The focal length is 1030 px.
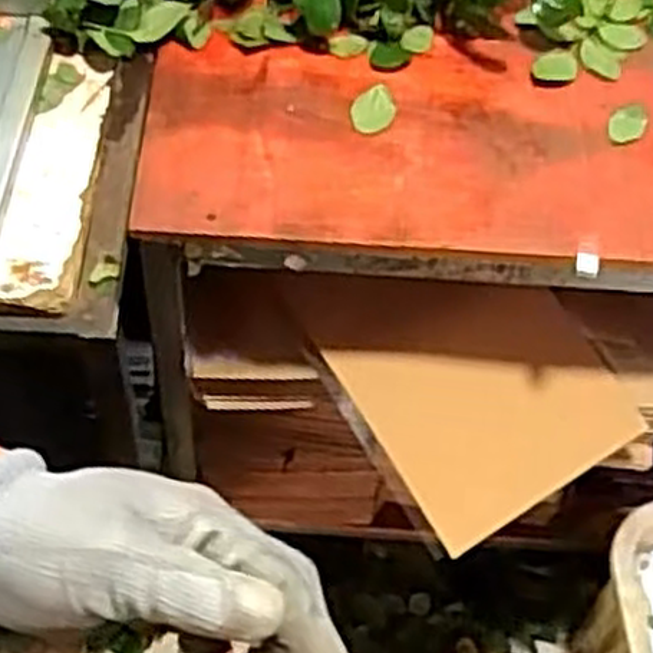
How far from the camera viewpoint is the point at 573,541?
4.295 feet

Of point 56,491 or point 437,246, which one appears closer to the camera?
point 56,491

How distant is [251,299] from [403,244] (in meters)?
0.180

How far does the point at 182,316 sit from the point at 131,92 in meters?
0.200

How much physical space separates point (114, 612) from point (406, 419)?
0.568 meters

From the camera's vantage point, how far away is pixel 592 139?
0.827 meters

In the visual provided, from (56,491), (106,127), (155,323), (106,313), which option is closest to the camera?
(56,491)

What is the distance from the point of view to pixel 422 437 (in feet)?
2.975

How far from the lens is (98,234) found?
29.36 inches

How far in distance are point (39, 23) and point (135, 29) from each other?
84mm

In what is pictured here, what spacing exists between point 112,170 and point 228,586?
19.13 inches

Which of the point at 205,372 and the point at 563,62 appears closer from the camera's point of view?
the point at 563,62

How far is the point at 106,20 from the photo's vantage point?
84.0 cm

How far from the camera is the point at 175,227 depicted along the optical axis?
2.494 feet

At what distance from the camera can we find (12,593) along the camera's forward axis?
1.215ft

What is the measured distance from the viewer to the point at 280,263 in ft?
2.589

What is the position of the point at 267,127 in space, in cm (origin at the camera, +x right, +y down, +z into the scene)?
(-4.7, -15.9, 80.8)

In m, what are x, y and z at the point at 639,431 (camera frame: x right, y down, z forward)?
(0.269, 0.088, 0.923)

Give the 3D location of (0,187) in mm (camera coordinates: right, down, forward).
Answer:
(-244, -104, 750)

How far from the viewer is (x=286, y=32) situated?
33.26 inches

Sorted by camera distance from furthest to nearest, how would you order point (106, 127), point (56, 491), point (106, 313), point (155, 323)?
point (155, 323) → point (106, 127) → point (106, 313) → point (56, 491)

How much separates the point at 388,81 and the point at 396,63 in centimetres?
2.3

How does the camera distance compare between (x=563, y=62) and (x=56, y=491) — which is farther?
(x=563, y=62)
